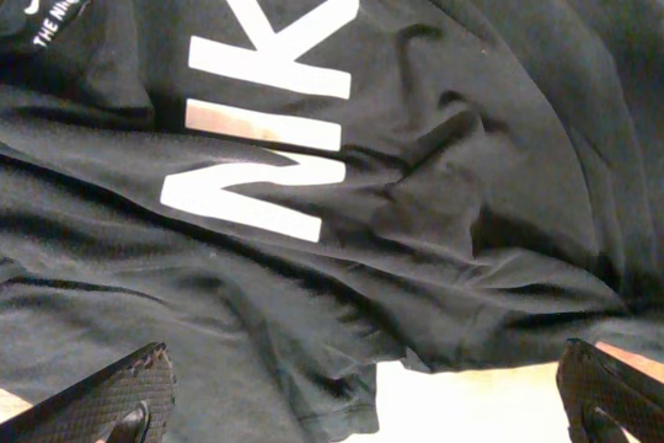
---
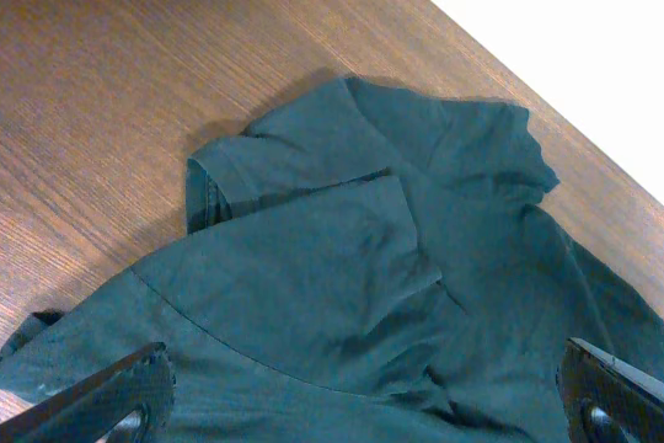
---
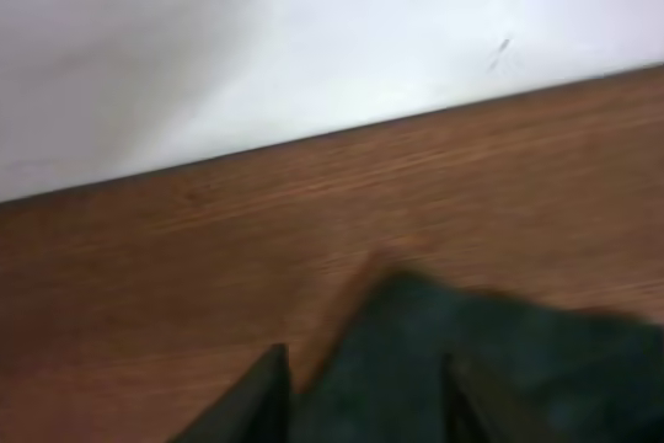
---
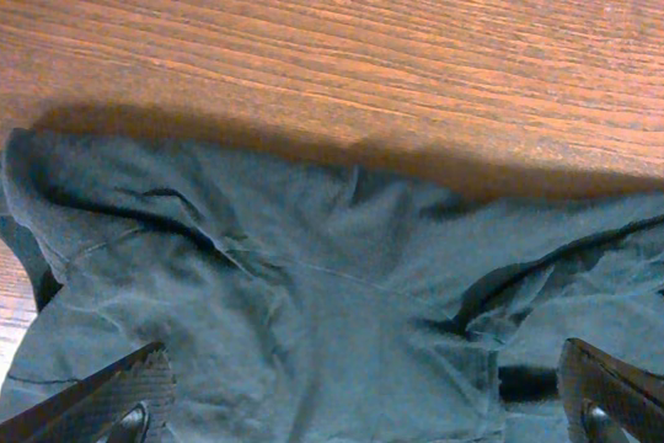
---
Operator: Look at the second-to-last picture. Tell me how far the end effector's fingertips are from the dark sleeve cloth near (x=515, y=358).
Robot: ~7.5 cm.
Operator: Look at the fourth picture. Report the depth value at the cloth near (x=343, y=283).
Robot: ~22.2 cm.
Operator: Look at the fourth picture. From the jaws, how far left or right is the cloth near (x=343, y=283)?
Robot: 1.3 cm left.
